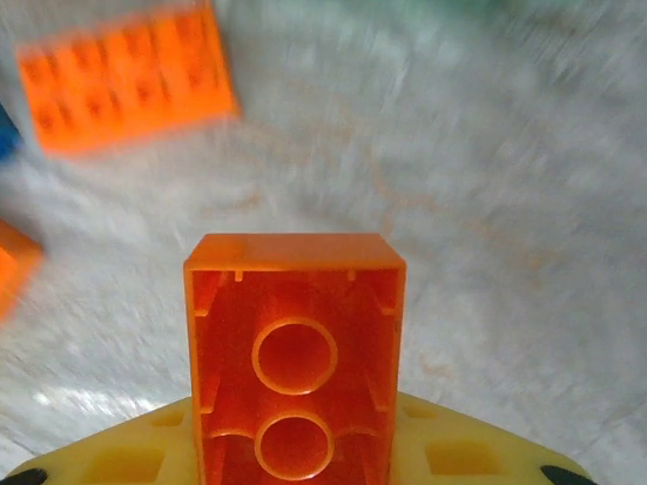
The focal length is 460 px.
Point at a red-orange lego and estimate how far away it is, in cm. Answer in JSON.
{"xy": [294, 315], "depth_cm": 7.0}
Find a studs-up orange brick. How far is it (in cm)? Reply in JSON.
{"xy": [146, 74], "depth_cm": 13.8}
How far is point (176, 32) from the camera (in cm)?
13.6
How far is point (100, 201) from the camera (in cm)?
16.2
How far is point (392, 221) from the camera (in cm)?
15.7
